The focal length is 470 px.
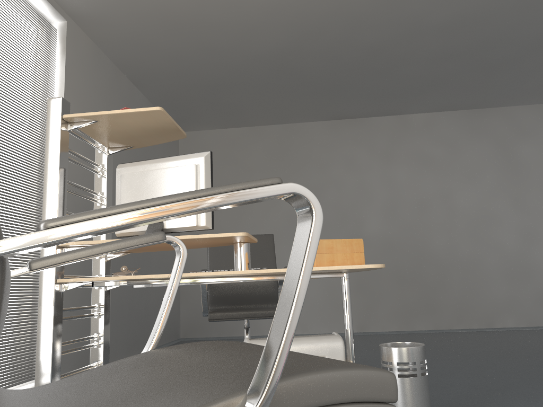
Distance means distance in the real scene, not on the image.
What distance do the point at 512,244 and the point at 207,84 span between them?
443 centimetres

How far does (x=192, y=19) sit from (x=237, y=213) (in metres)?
3.12

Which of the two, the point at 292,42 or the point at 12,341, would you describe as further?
the point at 292,42

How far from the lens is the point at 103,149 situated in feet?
8.57

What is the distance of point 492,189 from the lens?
20.8 ft

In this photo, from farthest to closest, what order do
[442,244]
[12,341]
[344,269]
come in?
1. [442,244]
2. [12,341]
3. [344,269]

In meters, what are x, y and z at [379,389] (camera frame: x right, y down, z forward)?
(0.15, 0.25, 0.64)

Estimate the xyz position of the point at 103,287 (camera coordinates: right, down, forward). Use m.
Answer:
(-0.88, 0.44, 2.48)

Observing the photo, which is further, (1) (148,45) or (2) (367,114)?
(2) (367,114)

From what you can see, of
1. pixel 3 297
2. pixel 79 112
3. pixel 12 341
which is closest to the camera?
pixel 3 297

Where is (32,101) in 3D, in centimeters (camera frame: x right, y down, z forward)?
(-178, -76, 350)

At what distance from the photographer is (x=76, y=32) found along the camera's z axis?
408 cm

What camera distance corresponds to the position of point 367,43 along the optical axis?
4.64 meters

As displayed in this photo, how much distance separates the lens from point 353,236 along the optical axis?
6.44m

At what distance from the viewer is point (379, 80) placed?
549 centimetres

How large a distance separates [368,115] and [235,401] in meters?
6.41

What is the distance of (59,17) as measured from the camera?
3.89 meters

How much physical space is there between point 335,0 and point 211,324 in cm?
441

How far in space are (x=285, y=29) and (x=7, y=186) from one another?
8.79ft

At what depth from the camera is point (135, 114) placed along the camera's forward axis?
7.01ft

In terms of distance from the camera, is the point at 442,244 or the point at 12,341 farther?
the point at 442,244

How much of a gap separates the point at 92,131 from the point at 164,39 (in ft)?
7.84

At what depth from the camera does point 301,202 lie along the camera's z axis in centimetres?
59
